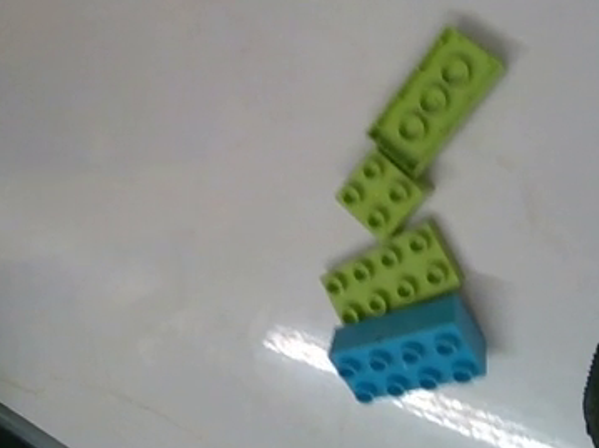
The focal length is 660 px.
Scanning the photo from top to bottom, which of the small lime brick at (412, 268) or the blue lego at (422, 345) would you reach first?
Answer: the small lime brick
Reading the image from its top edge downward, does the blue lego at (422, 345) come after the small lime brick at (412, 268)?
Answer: yes
